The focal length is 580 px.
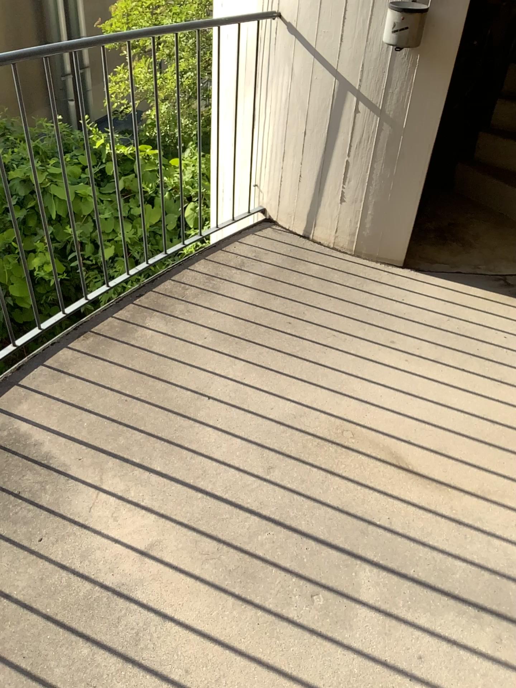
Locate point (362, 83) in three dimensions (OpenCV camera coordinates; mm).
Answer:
(461, -1151, 2559)

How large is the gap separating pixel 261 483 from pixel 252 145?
2064mm

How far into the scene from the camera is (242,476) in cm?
182

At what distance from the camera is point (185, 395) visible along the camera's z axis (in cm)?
210

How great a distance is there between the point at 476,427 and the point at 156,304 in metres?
1.41

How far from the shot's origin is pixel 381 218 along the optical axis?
285 centimetres

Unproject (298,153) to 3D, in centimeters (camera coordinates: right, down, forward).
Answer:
(20, -96, 293)

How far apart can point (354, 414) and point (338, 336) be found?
0.46m

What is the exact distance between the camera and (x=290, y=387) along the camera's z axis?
2.17 metres

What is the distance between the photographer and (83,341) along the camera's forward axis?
2.30 m

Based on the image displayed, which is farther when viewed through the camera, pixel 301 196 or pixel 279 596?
pixel 301 196

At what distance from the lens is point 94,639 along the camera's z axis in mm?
1384

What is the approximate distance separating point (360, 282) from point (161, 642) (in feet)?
6.19

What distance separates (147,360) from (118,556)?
0.84 meters

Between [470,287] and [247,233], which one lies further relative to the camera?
[247,233]

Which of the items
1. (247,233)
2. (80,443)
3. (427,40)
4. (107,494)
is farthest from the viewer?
(247,233)

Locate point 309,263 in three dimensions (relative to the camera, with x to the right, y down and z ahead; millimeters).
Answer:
(253, -398, 2910)

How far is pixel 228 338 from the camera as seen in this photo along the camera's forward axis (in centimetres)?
238

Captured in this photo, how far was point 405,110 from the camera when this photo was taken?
2.53 meters

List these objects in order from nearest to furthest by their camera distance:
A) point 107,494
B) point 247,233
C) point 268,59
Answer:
point 107,494 < point 268,59 < point 247,233

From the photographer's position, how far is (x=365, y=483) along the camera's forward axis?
1826 mm

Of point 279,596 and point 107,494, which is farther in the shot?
point 107,494

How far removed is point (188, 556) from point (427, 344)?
1.38 metres
